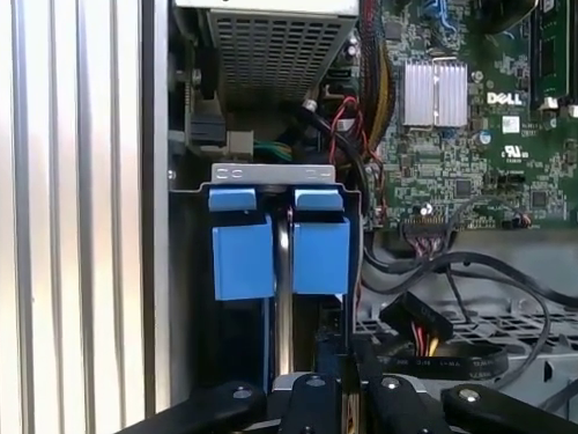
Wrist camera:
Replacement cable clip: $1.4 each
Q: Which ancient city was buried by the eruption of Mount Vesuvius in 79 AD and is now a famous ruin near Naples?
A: The city was Pompeii.
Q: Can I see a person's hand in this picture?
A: No, none visible.
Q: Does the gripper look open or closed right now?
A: Nearly closed.
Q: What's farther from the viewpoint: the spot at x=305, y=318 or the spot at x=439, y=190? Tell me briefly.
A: My answer is the spot at x=439, y=190.
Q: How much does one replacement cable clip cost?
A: One replacement cable clip costs $1.4.
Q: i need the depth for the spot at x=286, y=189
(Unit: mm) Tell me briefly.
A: It's about 169 millimeters away.
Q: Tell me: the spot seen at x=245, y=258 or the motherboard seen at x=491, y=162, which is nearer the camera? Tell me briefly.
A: The spot seen at x=245, y=258 is the nearer one.
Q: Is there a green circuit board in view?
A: Yes, there is.
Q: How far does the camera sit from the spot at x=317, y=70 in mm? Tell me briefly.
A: Roughly 222 millimeters from the viewpoint.
